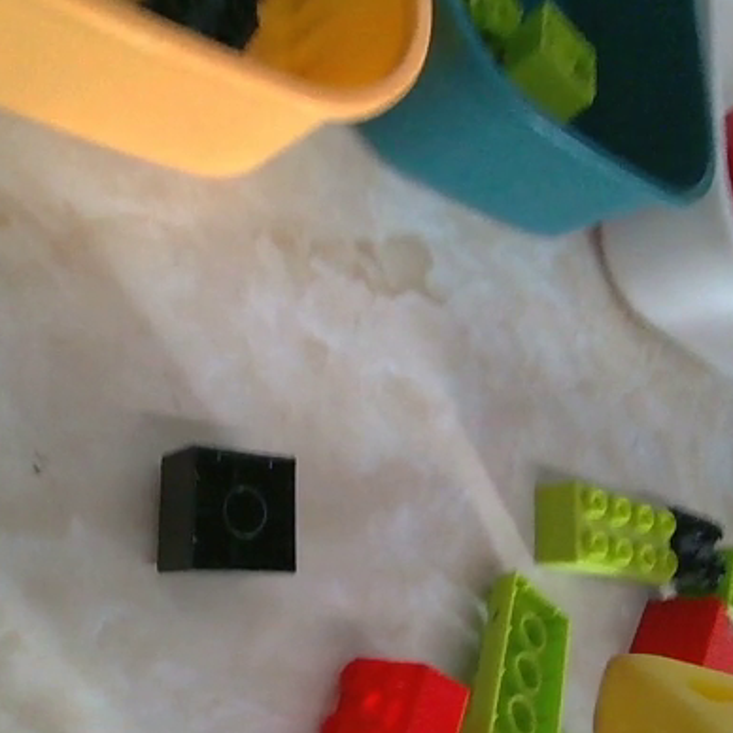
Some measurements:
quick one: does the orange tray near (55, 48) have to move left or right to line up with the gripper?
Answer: right
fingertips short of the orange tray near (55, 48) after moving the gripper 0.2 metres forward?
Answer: No.
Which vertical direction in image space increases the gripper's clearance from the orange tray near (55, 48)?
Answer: down
